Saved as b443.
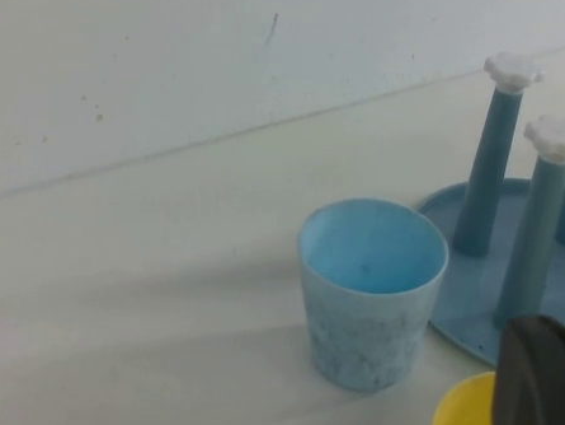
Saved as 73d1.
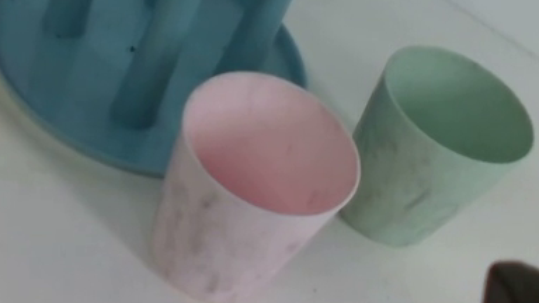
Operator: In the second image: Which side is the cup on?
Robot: right
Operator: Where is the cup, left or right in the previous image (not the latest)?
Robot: right
